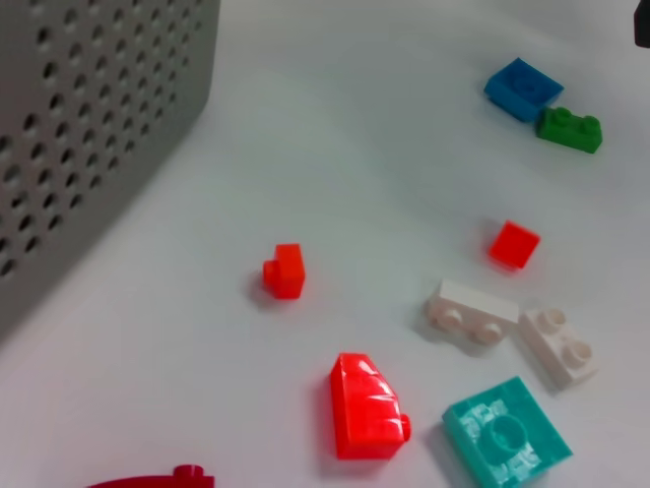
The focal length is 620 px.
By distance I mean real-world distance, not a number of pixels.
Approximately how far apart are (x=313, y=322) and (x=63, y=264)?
9.1 cm

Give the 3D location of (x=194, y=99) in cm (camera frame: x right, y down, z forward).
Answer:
(-5.3, -6.3, 26.4)

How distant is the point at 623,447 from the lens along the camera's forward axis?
9.00 inches

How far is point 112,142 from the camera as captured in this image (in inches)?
8.18

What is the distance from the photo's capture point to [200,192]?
0.265 m

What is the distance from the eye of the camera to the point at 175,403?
20.7cm

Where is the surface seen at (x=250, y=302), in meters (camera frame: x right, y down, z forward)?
(-0.026, 0.021, 0.236)

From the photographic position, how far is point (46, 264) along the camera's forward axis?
0.659 ft

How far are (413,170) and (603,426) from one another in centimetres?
13.7

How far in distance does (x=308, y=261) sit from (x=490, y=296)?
0.073 m

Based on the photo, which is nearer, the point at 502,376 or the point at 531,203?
the point at 502,376

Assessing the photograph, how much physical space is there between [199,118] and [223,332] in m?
0.115

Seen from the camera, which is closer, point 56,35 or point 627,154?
point 56,35

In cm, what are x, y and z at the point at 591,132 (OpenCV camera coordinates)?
(14.2, -6.0, 32.5)

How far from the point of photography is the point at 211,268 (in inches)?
9.53

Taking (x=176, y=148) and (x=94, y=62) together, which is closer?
(x=94, y=62)

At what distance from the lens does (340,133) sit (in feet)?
1.001

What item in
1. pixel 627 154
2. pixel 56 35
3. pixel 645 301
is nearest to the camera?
pixel 56 35

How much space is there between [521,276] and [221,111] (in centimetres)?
15.8

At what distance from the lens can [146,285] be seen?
232 mm

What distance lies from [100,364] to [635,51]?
15.03 inches

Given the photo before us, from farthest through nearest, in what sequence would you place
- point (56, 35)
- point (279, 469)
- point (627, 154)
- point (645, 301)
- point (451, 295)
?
point (627, 154) → point (645, 301) → point (451, 295) → point (279, 469) → point (56, 35)

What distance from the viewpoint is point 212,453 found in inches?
7.84
